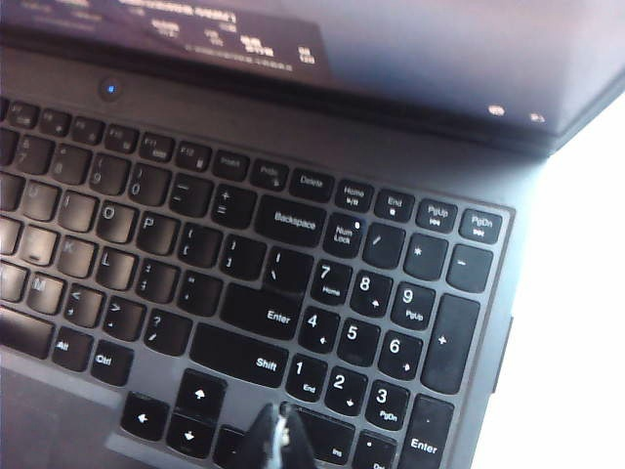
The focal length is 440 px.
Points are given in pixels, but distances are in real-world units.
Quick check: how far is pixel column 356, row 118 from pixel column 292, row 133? 2.6 centimetres
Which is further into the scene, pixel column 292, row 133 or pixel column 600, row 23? Pixel column 292, row 133
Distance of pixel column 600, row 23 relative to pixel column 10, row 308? 23.0 centimetres
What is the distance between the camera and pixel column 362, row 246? 16.9 centimetres
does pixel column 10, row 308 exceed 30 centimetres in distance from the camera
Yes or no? No
